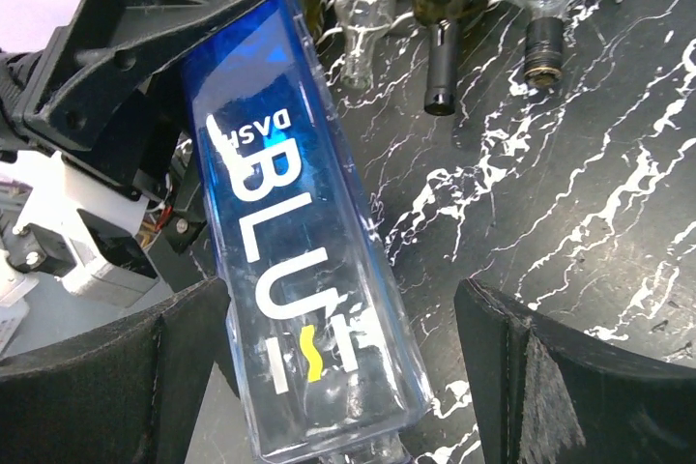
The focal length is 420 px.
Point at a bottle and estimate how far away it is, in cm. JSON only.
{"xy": [331, 372], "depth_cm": 13.5}
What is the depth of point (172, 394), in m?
0.104
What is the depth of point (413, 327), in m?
0.400
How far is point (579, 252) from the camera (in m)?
0.344
